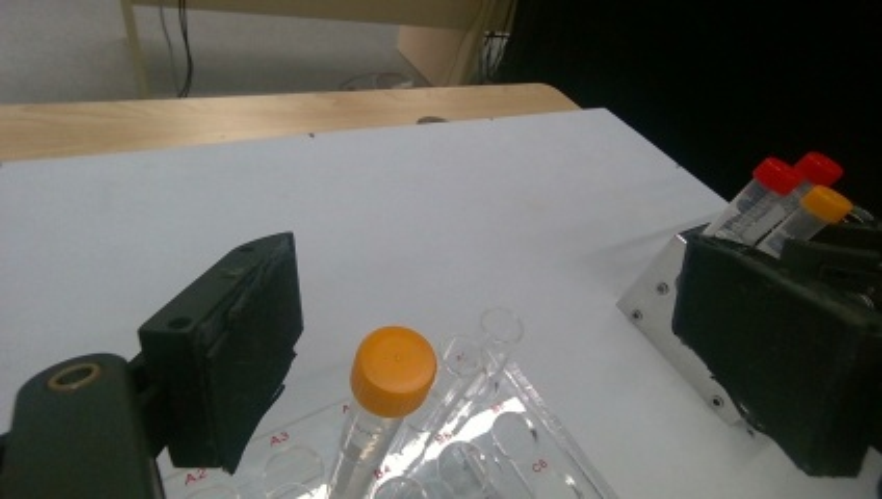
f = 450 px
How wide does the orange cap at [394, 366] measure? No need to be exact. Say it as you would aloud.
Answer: two centimetres
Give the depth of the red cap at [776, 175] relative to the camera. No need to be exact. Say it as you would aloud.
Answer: twenty-four centimetres
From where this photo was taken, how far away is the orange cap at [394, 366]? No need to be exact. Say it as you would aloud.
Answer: eleven centimetres
